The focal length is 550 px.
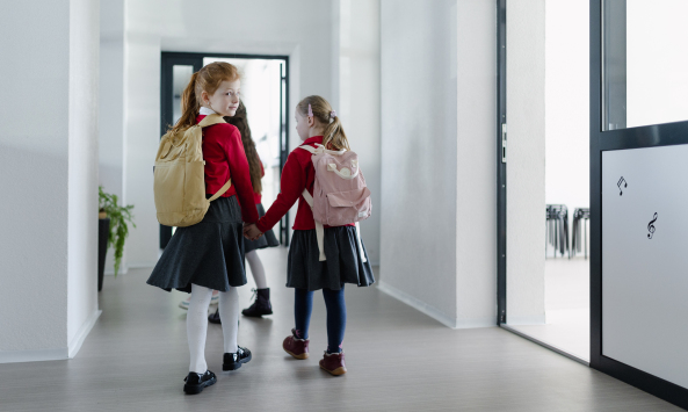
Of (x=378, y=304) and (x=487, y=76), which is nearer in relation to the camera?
(x=487, y=76)

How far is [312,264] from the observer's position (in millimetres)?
2129

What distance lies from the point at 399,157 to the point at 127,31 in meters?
3.27

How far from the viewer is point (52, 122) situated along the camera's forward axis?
230cm

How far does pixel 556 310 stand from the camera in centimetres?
342

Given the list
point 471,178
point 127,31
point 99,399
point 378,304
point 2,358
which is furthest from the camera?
point 127,31

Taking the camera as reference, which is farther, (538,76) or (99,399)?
(538,76)

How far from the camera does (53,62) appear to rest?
7.56ft

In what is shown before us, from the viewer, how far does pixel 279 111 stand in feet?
22.0

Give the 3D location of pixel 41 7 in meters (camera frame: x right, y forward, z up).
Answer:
(-1.26, 2.28, 0.83)

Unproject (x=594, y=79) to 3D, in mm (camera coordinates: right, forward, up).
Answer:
(1025, 2246, 517)

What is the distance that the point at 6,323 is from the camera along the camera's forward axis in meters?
2.28

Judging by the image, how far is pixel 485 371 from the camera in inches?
86.7

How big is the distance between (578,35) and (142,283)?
17.0 ft

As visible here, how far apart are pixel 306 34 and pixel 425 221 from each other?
326cm

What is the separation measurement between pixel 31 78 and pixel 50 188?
18.2 inches

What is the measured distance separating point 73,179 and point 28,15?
70cm

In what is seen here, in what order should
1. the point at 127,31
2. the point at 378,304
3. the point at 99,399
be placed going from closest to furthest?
the point at 99,399 → the point at 378,304 → the point at 127,31

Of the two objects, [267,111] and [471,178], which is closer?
[471,178]

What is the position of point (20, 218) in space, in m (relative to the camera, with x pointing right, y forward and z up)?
(-1.35, 2.28, -0.05)

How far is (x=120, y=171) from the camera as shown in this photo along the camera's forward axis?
17.1 ft

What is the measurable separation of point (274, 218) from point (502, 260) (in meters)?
1.44

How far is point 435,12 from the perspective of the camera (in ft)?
10.5
